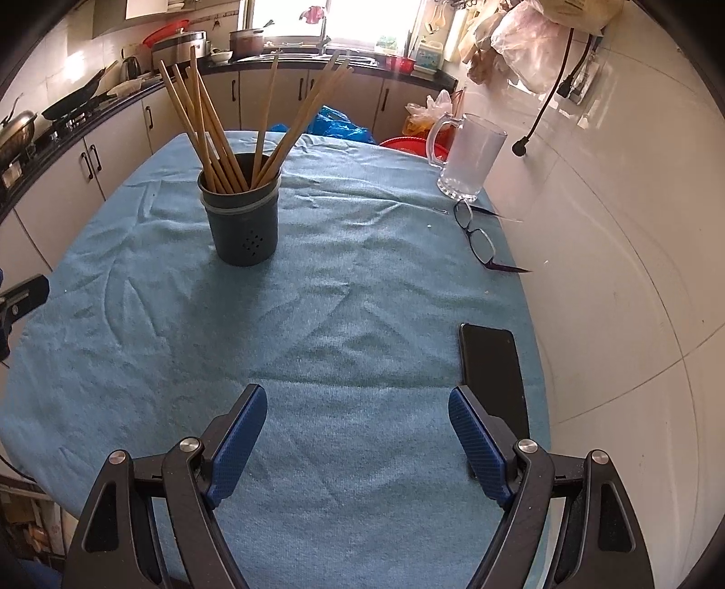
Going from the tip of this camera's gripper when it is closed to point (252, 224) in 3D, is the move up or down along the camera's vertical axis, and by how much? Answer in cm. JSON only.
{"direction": "up", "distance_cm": 12.0}

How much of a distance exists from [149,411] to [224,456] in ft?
0.616

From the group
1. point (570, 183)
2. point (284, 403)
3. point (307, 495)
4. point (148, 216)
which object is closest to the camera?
point (307, 495)

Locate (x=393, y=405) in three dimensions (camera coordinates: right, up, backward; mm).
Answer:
(31, -81, -233)

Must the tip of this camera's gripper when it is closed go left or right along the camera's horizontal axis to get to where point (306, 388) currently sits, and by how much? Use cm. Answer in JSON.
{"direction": "left", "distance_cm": 4.4}

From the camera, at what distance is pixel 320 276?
296 millimetres

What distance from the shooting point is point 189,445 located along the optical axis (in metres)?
0.069

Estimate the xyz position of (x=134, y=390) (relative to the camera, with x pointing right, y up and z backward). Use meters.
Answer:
(-0.207, -0.072, -0.189)

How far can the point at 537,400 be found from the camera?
25.6 cm

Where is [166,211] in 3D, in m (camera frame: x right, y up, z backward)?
(-0.275, 0.146, -0.312)

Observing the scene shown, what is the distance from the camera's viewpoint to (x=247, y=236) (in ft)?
0.824

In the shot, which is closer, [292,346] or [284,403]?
[284,403]

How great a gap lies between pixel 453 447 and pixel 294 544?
0.522 feet

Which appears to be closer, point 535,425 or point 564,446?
point 535,425

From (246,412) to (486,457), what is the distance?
8.7cm

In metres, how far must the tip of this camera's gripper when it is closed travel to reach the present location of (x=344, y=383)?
0.112

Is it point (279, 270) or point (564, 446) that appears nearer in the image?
point (279, 270)

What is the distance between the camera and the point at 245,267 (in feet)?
0.938

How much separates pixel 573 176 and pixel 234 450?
60.6cm

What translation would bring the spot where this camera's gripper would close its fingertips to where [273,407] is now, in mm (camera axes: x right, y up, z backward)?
(-71, -42, -85)

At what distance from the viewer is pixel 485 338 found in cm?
28.1

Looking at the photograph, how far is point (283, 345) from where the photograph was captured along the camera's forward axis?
0.810 feet

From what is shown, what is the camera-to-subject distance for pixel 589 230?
1.087ft

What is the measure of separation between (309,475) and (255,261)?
21.9 centimetres

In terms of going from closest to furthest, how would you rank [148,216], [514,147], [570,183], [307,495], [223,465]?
[223,465]
[307,495]
[148,216]
[570,183]
[514,147]

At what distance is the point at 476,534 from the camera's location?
0.173m

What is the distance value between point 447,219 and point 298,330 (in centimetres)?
28.6
